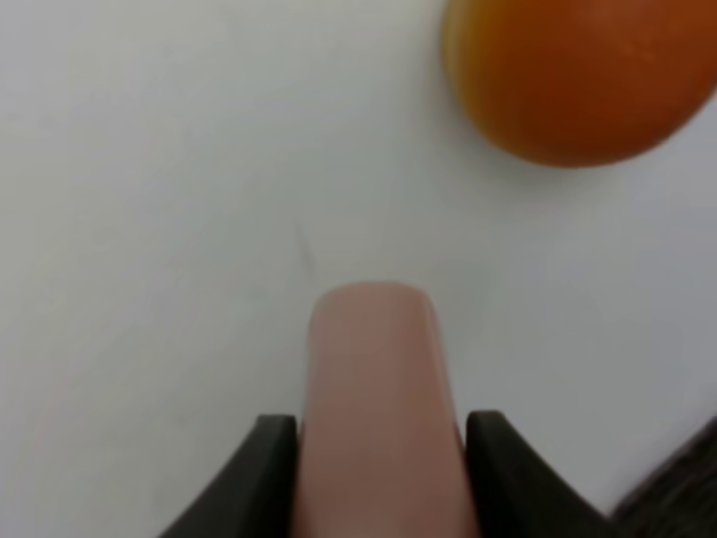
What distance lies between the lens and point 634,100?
0.449 ft

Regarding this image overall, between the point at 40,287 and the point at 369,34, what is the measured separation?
0.370ft

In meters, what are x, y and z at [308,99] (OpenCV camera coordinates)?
(-0.013, -0.045, 0.184)

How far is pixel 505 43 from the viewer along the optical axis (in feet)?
0.449

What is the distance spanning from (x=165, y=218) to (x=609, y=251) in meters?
0.137

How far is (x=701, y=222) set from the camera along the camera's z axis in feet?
0.732

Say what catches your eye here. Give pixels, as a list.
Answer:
- pink bottle [376, 385]

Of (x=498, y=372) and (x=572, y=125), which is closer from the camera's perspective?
(x=572, y=125)

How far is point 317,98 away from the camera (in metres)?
0.184

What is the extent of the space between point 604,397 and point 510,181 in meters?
0.087

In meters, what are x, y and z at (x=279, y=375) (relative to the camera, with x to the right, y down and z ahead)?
(-0.025, 0.034, 0.216)

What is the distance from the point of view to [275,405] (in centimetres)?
21.9

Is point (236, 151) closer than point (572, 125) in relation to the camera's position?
No

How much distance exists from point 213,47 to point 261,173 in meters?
0.035

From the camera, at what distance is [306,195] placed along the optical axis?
0.640 ft

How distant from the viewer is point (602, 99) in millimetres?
137

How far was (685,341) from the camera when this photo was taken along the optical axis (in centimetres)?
23.5

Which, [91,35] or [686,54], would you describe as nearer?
[686,54]
